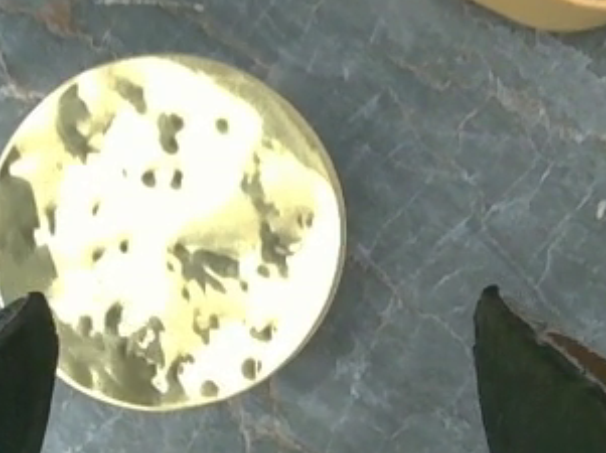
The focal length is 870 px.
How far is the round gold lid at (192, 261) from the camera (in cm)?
19.9
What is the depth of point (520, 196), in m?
0.274
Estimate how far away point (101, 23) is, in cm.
26.7
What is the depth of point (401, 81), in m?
0.273
